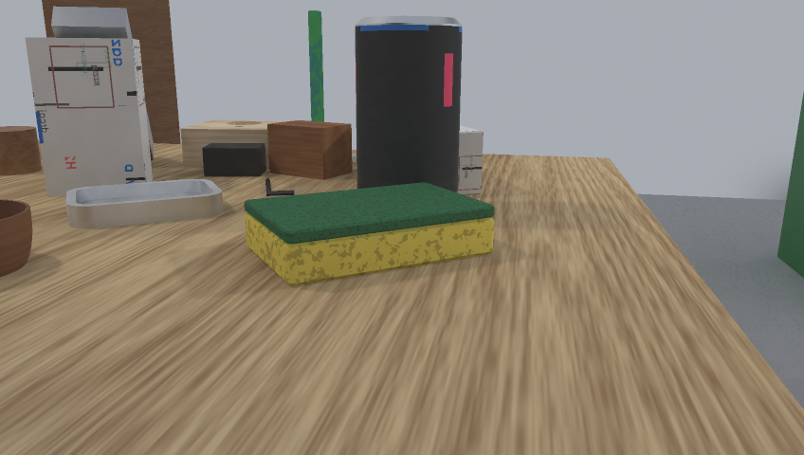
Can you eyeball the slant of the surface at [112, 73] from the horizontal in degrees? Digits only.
90
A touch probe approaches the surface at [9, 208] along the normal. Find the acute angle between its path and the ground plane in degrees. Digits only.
1
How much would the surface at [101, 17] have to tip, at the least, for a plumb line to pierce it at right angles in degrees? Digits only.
44
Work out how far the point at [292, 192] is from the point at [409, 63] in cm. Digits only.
15.0
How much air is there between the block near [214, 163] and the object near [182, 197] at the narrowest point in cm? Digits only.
8.2
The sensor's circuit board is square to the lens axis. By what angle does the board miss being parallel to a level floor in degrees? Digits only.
75
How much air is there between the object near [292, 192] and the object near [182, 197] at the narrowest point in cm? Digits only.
3.7
